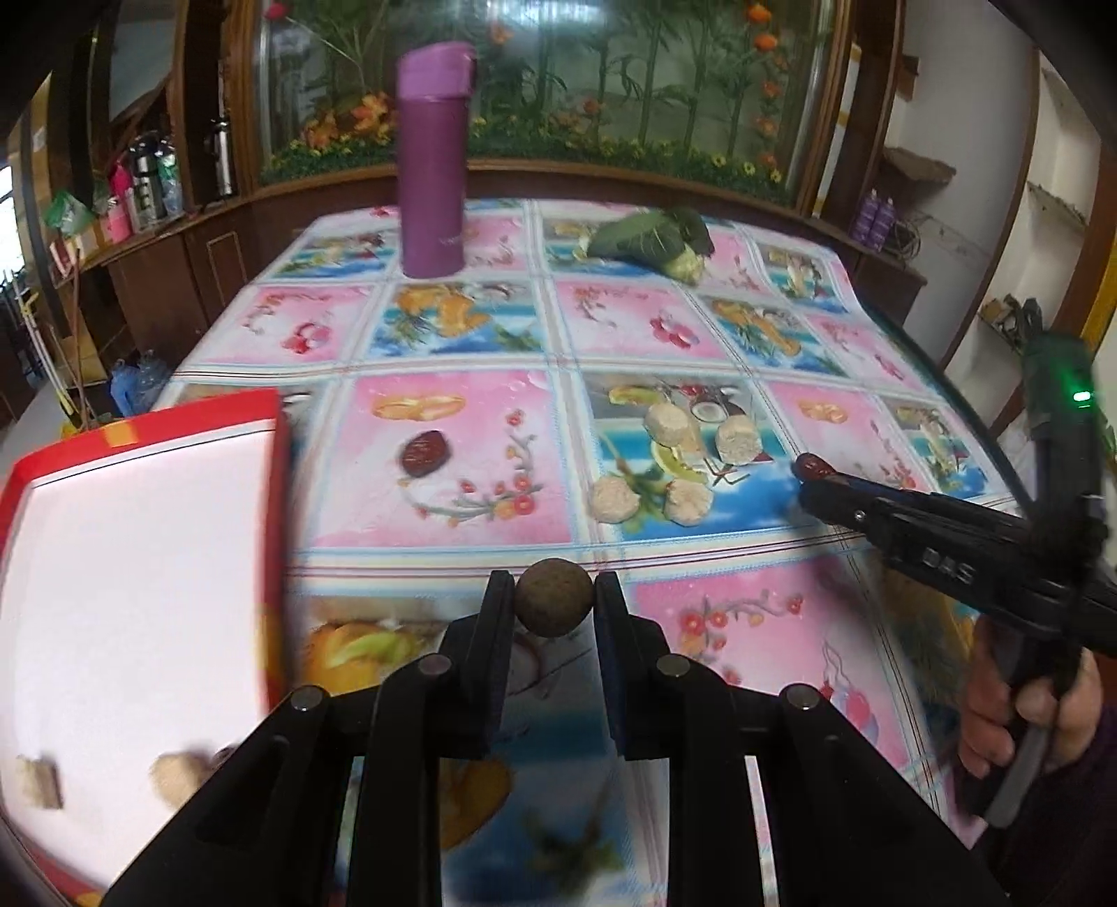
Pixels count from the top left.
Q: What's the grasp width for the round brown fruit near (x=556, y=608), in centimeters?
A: About 2.3 cm.
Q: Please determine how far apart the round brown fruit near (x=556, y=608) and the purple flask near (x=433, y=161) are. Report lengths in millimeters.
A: About 353 mm.
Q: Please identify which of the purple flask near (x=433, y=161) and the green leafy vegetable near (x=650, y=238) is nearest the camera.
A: The purple flask.
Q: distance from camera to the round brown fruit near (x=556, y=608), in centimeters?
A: About 12.1 cm.
